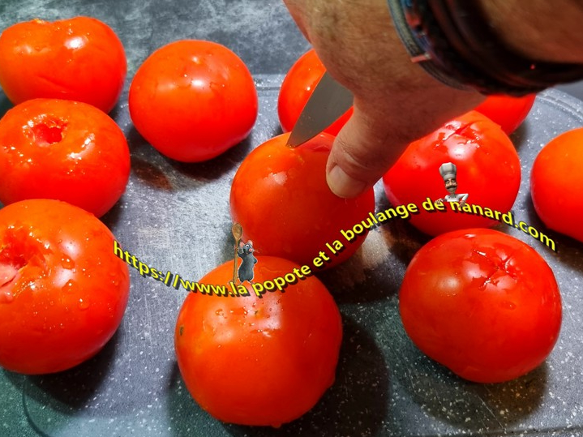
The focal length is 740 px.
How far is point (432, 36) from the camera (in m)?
0.207
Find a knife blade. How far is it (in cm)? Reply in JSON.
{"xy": [321, 109], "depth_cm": 34.9}
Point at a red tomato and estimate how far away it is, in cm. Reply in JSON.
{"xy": [33, 286], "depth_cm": 31.5}
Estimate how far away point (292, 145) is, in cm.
35.3
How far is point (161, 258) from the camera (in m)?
0.389
